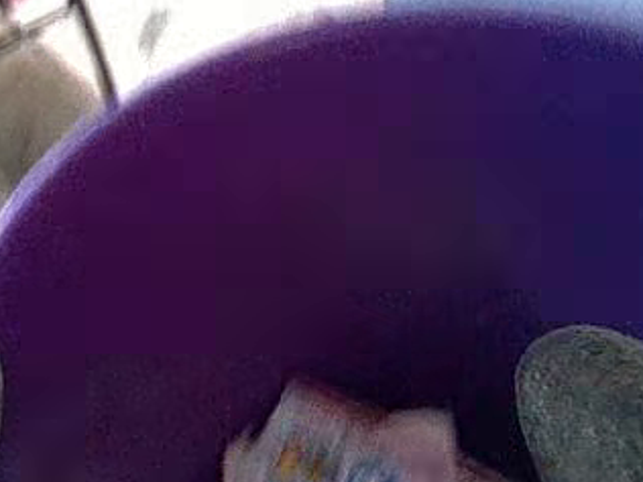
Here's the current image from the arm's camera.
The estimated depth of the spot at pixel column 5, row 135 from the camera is 122.2 cm.
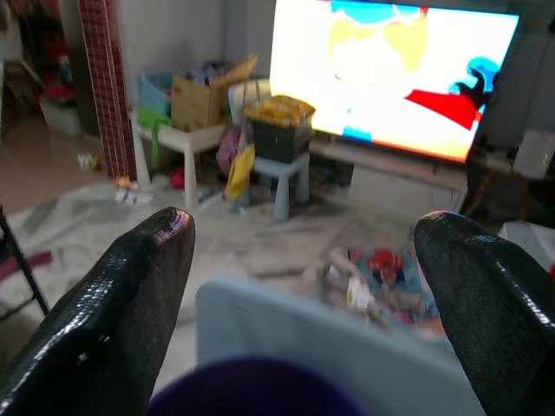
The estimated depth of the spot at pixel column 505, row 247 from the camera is 7.3 cm.
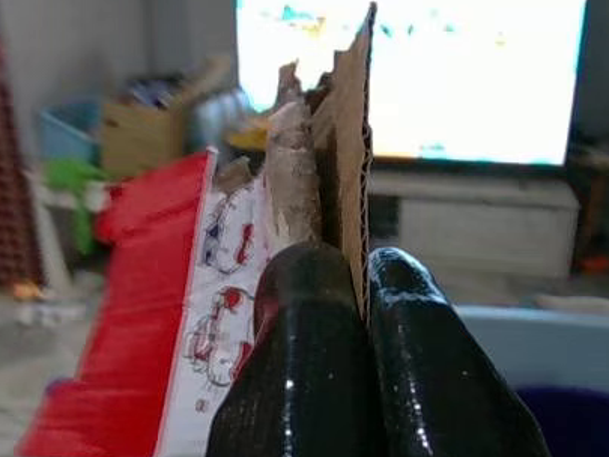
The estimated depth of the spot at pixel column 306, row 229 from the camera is 12.1 cm.
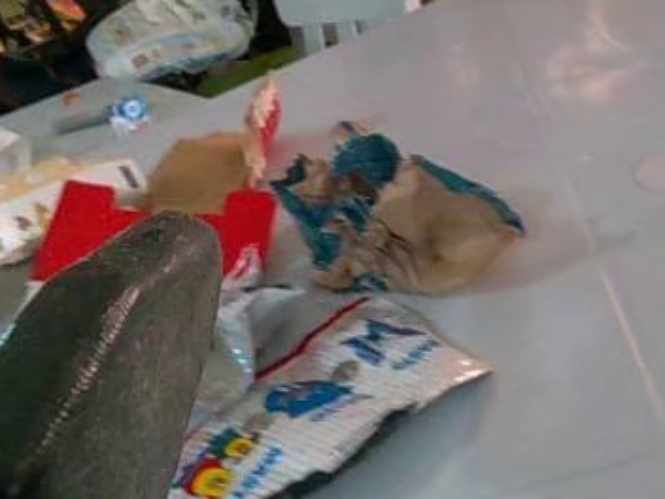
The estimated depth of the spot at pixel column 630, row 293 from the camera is 29.8 cm.
